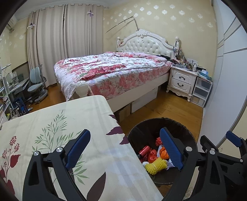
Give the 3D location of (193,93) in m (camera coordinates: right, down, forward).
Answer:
(1.285, -0.194, 1.410)

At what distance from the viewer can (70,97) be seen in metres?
0.578

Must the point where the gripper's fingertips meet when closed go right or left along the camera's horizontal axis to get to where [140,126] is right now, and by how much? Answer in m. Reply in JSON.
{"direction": "right", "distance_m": 0.062}

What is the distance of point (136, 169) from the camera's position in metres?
0.161

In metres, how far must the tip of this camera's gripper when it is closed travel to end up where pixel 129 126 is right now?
0.980

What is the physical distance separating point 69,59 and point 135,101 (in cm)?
163.5

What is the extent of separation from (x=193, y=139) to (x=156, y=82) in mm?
1191

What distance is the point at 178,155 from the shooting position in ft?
0.214

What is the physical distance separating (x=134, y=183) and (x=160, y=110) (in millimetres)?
1292

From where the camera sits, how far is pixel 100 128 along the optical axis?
0.253 metres

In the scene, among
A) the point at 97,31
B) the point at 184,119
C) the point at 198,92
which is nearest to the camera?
the point at 184,119

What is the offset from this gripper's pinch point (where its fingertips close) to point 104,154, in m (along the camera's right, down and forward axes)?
(-0.045, 0.078, 0.058)

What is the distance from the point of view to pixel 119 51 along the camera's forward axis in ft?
8.664

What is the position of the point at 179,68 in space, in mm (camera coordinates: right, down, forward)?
(993, -639, 1405)

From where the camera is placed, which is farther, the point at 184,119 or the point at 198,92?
the point at 198,92

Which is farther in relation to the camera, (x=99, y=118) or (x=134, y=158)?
(x=99, y=118)

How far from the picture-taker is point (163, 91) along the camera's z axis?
1.826 m

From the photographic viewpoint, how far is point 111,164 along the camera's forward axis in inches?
6.68

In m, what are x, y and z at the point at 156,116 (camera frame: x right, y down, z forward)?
(0.431, 0.171, 1.218)

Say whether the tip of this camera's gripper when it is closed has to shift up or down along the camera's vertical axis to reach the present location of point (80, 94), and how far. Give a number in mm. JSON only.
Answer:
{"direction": "up", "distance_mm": 92}

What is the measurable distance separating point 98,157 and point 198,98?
6.155 ft

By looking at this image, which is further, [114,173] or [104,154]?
[104,154]

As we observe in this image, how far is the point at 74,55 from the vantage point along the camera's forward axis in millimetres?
2293

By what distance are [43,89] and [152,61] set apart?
2.613 meters

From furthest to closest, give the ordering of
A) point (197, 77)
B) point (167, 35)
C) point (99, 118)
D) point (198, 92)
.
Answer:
point (167, 35)
point (198, 92)
point (197, 77)
point (99, 118)

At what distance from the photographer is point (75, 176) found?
5.22 inches

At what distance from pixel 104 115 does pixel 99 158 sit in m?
0.146
